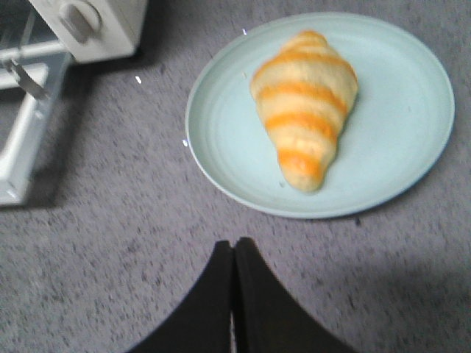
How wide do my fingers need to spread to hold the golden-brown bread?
Around 7.8 cm.
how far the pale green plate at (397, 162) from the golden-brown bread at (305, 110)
Around 7.7 cm.
